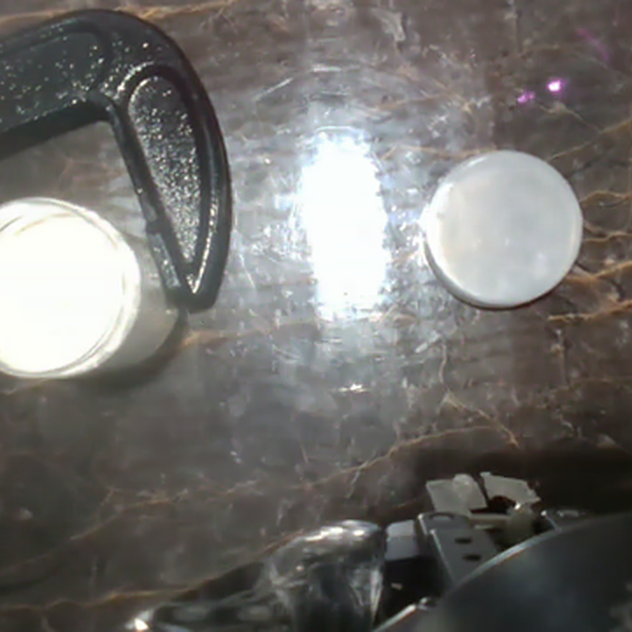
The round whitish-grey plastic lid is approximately 63 millimeters in width.
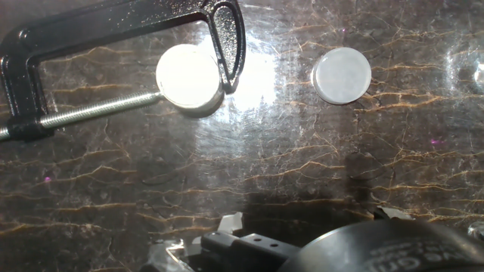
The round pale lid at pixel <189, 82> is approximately 64 millimeters in width.
